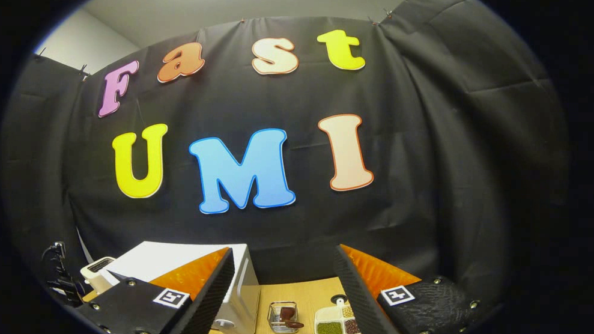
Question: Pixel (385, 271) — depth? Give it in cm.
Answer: ~9.6 cm

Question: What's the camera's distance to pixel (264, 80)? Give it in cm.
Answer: ~65.4 cm

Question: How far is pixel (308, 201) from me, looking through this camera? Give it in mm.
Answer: ~659 mm

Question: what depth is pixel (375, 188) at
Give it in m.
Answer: ~0.681 m

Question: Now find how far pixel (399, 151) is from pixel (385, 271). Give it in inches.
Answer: ~27.2 in

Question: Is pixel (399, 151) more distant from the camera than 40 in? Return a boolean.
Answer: false

